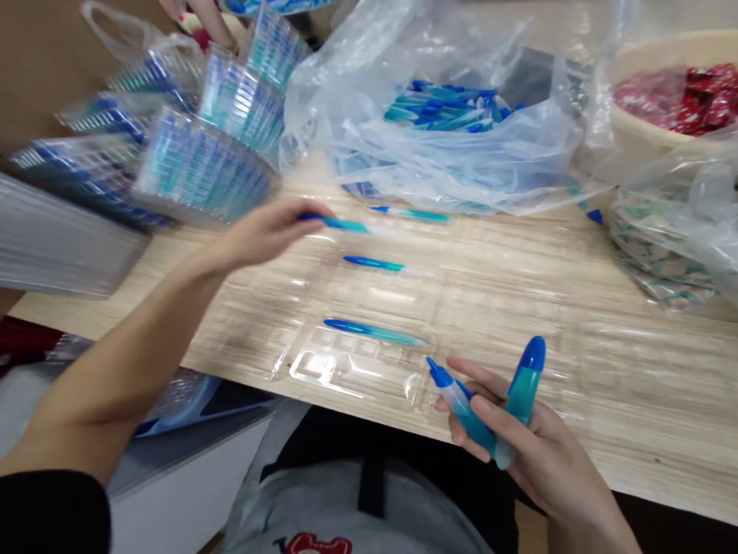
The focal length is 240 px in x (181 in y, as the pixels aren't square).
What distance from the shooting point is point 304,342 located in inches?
11.68

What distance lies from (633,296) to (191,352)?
556 millimetres

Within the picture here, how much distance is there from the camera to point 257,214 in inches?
8.49

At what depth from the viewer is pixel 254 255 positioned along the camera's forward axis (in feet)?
0.722

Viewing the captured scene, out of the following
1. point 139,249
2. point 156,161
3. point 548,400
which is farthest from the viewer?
point 139,249

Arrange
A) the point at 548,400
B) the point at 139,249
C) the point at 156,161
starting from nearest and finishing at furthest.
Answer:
the point at 548,400 → the point at 156,161 → the point at 139,249

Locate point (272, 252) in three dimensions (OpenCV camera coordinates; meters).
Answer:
(-0.089, -0.030, 0.231)

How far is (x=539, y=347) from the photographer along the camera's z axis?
0.562 feet

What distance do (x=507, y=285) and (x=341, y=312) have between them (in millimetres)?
216

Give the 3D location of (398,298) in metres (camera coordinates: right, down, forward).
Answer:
(0.039, 0.037, 0.319)

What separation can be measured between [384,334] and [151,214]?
0.422 meters

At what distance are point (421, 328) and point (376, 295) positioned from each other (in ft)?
0.258

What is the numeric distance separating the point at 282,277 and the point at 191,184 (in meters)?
0.189

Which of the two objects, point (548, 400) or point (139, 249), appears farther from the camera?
point (139, 249)

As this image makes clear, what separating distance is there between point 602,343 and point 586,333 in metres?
0.020

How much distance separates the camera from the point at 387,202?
0.385 m

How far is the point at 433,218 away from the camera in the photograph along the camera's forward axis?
35.5cm

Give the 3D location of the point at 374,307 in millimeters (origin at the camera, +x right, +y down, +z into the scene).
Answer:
(7, 53, 316)

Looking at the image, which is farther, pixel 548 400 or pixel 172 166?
pixel 172 166

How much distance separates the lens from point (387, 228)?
14.12 inches

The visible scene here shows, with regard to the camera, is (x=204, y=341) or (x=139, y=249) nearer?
(x=204, y=341)

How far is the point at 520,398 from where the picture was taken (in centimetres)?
17.1

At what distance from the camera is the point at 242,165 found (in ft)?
1.198
